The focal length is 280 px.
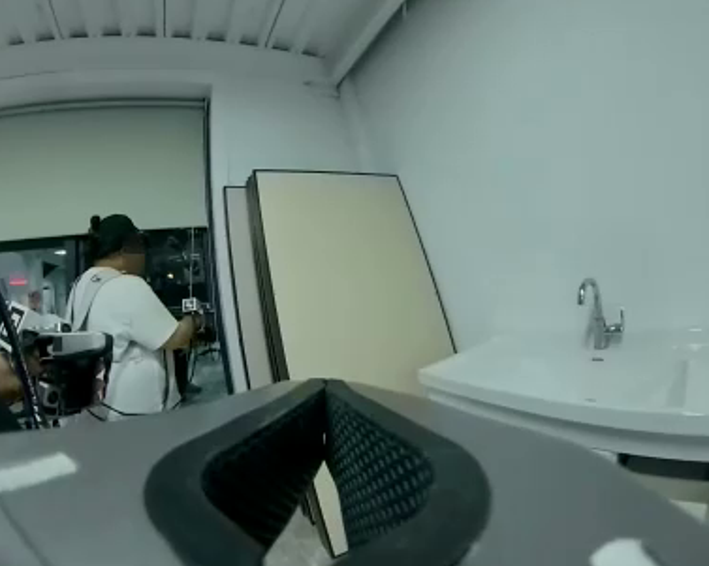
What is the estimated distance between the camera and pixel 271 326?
4.166 ft

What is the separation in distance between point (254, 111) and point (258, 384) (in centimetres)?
176.2

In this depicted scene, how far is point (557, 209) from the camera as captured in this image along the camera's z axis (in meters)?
1.001

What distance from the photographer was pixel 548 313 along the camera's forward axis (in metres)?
1.109

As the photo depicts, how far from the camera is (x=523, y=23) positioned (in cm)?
85.5

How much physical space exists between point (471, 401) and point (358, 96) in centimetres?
211.8

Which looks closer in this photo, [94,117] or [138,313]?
[138,313]

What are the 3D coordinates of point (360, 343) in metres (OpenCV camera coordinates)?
(0.027, 0.281, 1.328)

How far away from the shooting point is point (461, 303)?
150.0 centimetres

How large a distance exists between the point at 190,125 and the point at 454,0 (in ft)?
6.204

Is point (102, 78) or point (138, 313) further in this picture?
point (102, 78)

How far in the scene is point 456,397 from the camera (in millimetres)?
961

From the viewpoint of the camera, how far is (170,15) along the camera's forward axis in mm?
1124

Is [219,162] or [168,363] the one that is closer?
[168,363]

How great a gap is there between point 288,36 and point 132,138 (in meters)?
1.348

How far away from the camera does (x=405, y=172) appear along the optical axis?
5.516 ft

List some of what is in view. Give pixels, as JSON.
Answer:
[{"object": "sink", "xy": [623, 382]}]

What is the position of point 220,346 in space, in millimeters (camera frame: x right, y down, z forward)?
(-814, 410, 1653)
